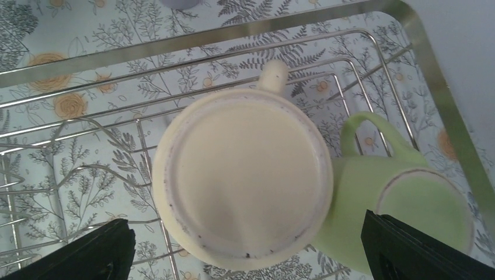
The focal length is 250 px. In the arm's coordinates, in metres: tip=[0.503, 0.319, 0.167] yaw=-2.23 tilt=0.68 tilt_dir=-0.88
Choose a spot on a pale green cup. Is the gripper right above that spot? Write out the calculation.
Pale green cup: at (392, 186)
Spot straight below the gripper: (242, 221)
Offset right in the picture ~ 0.076 m
Offset up in the picture ~ 0.017 m
Picture right, in the arm's axes = (cos(yaw), sin(yaw)) = (cos(-2.23), sin(-2.23)) = (-0.612, -0.790)
Picture up, in the arm's axes = (-sin(yaw), cos(yaw)) = (0.790, -0.612)
Move = offset right * picture right + offset up * picture up = 0.076 * (-0.612, -0.790) + 0.017 * (0.790, -0.612) = (-0.033, -0.070) m
Target = tip + move = (0.503, 0.319) + (-0.033, -0.070) = (0.470, 0.249) m
Length of the move = sqrt((-0.033)**2 + (-0.070)**2) = 0.077 m
Lined up (within 0.02 m)? 0.077 >= 0.02, so no
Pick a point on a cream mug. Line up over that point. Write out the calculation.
Cream mug: at (243, 175)
Spot straight below the gripper: (242, 221)
Offset right in the picture ~ 0.000 m
Offset up in the picture ~ 0.024 m
Picture right, in the arm's axes = (cos(yaw), sin(yaw)) = (cos(-2.23), sin(-2.23)) = (-0.612, -0.790)
Picture up, in the arm's axes = (-sin(yaw), cos(yaw)) = (0.790, -0.612)
Move = offset right * picture right + offset up * picture up = 0.000 * (-0.612, -0.790) + 0.024 * (0.790, -0.612) = (0.019, -0.015) m
Target = tip + move = (0.503, 0.319) + (0.019, -0.015) = (0.522, 0.304) m
Length of the move = sqrt(0.019**2 + (-0.015)**2) = 0.024 m
Already lined up (within 0.02 m)? 0.024 >= 0.02, so no
